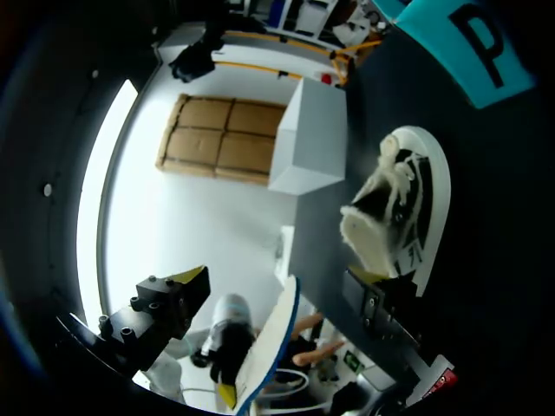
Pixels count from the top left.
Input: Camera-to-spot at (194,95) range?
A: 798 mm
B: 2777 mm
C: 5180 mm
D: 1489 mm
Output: D
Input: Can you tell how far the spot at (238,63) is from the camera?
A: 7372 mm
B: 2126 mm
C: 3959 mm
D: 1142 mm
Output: D
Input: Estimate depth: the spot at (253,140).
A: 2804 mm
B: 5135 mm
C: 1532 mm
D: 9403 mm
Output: C
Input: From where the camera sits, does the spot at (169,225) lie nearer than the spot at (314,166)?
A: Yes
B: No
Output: B
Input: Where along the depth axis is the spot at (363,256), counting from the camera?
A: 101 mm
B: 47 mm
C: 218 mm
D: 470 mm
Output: C
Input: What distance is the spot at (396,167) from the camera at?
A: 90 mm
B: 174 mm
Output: B
